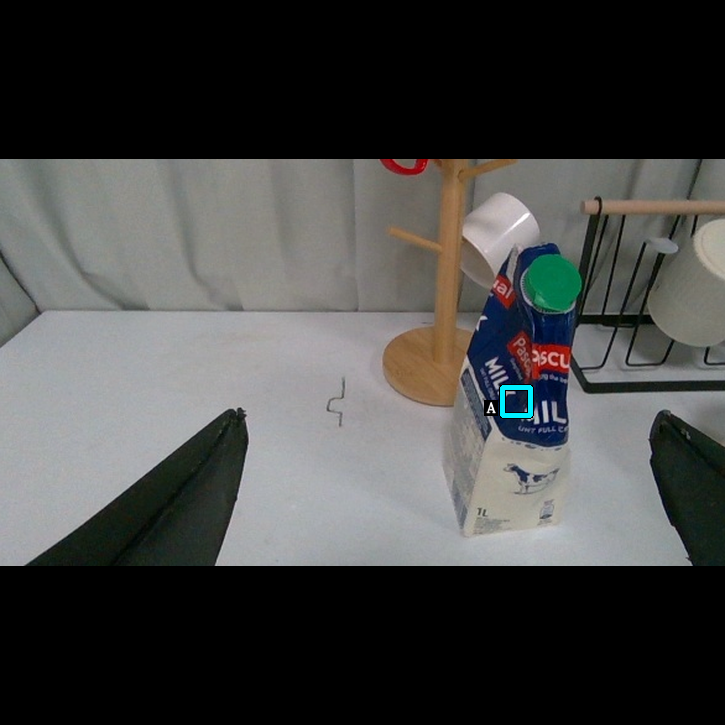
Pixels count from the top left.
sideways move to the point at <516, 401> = 65 mm to the right
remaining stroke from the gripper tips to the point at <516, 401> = 151 mm
